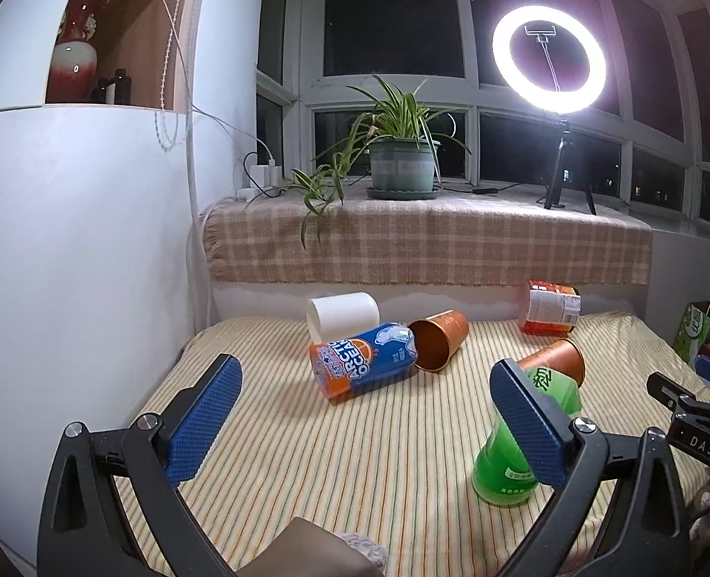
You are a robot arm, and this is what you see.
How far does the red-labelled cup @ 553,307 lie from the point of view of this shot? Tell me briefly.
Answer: The red-labelled cup @ 553,307 is at a depth of 400 millimetres.
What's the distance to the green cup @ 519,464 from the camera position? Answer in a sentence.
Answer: In this image, the depth of the green cup @ 519,464 is roughly 168 millimetres.
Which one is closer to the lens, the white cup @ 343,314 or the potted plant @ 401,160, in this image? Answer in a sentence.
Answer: Looking at the white cup @ 343,314 and the potted plant @ 401,160, the camera sits closer to the white cup.
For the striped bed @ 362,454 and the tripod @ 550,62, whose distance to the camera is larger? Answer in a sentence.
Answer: Checking the striped bed @ 362,454 against the tripod @ 550,62, the farther from the camera turns out to be the tripod.
